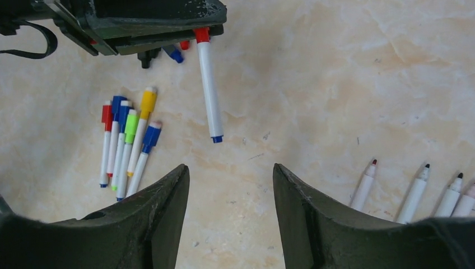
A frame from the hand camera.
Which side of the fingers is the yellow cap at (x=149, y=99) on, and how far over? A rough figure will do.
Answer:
10 cm left
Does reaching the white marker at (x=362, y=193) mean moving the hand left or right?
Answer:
Right
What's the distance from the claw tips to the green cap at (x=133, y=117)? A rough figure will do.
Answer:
20 cm
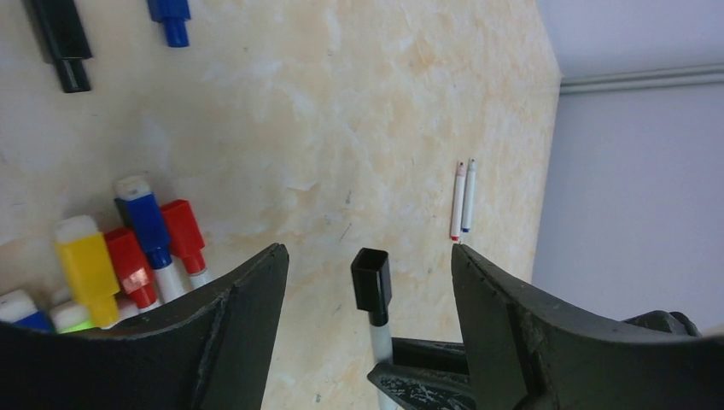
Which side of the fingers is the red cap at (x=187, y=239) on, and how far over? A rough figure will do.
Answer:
8 cm left
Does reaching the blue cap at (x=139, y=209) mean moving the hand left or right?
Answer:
Left
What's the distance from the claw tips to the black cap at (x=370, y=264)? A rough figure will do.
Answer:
1 cm
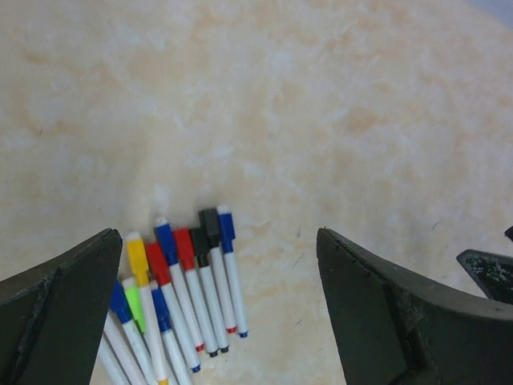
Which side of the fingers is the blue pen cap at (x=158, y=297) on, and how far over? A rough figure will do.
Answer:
5 cm left
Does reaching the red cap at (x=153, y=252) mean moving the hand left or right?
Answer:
Left
